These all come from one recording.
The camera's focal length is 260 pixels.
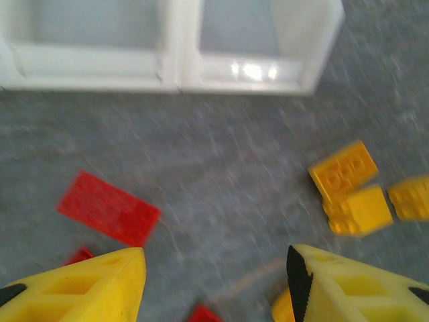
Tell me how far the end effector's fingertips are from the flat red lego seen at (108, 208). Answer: approximately 115 mm
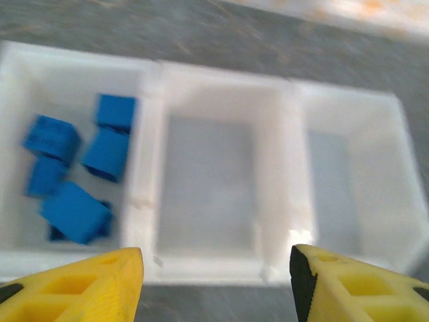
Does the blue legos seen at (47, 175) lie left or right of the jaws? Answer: left
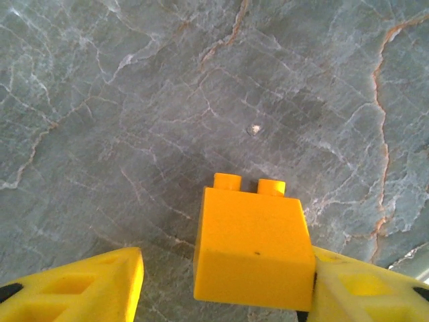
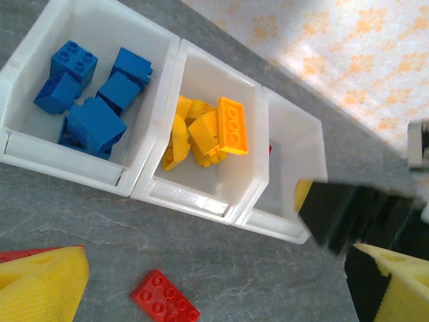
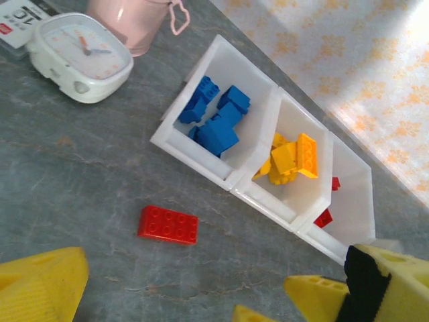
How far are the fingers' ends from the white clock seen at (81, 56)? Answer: approximately 283 mm
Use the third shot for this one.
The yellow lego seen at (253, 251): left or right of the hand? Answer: right
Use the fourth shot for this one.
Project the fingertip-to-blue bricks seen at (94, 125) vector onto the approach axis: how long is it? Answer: approximately 150 mm
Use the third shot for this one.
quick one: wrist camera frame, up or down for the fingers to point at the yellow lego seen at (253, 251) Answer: up
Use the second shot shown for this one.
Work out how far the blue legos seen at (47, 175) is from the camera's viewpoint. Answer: approximately 222 mm
